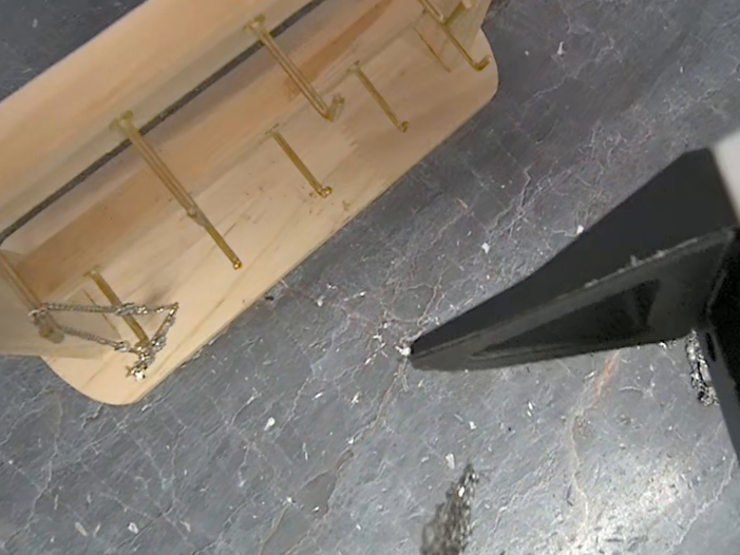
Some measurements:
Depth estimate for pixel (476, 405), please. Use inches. Around 13.9 inches
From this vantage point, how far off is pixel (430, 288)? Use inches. Around 14.0 inches
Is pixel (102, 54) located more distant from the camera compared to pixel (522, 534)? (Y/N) N
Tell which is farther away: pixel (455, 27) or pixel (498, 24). Pixel (498, 24)
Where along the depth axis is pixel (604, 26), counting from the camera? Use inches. Around 14.9 inches
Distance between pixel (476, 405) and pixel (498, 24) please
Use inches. Around 7.5 inches
